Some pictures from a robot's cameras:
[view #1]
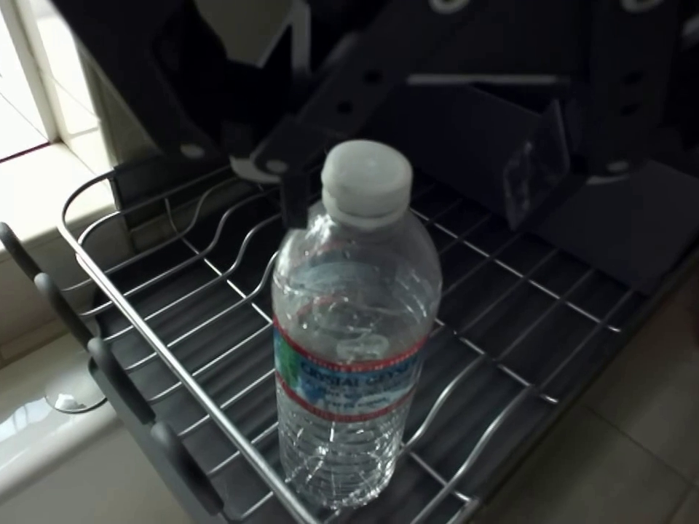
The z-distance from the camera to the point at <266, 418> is 390 millimetres.
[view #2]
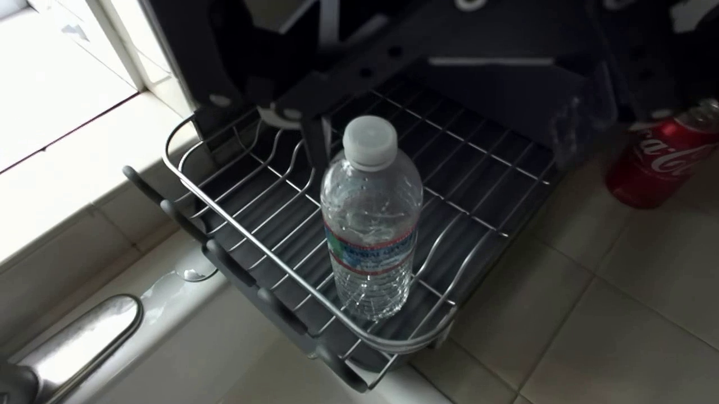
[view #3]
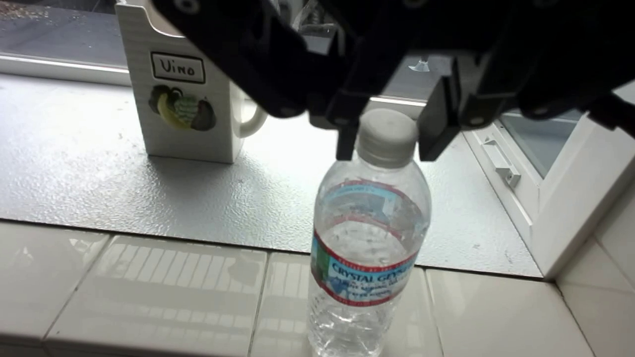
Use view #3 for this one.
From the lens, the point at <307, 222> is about 485 millimetres away.
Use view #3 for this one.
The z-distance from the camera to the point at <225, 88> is 489 millimetres.
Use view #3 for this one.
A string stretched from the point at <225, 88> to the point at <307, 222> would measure 212 millimetres.
